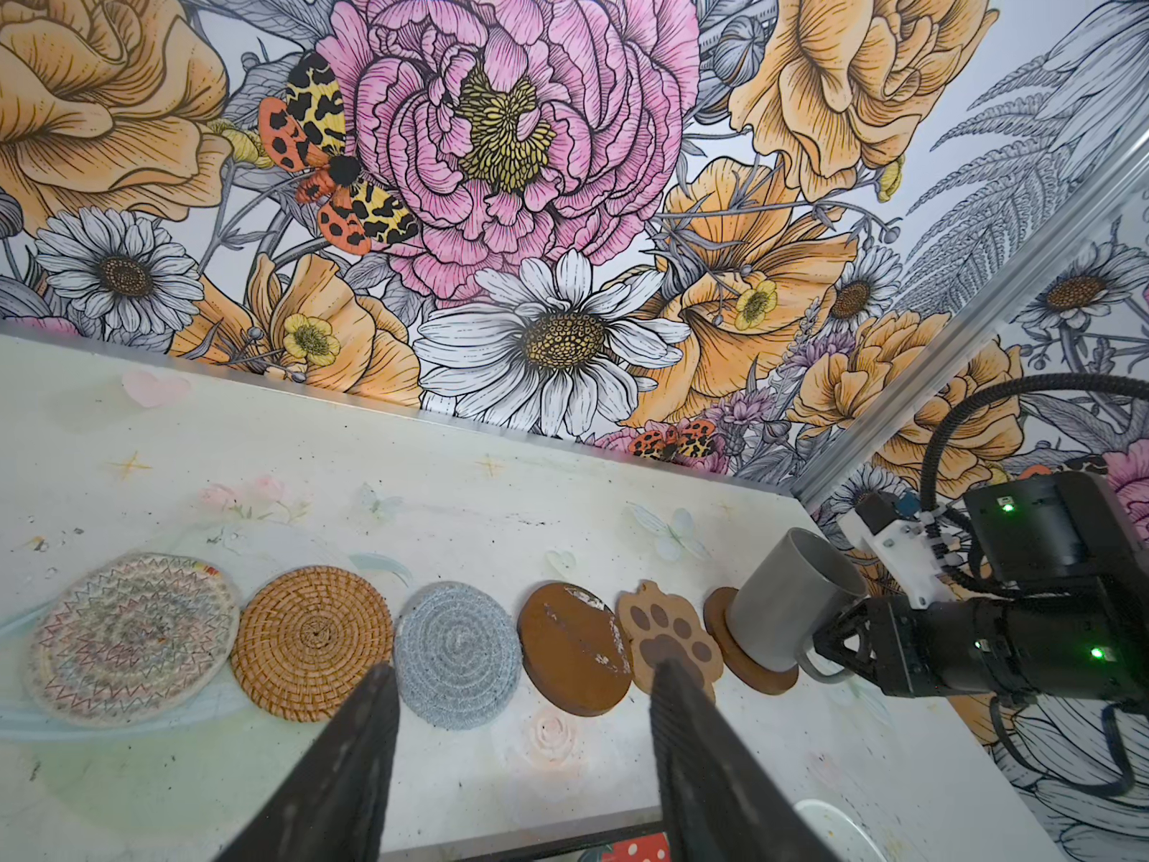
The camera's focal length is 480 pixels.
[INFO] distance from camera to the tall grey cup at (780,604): 465 millimeters
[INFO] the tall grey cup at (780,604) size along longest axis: 134 millimeters
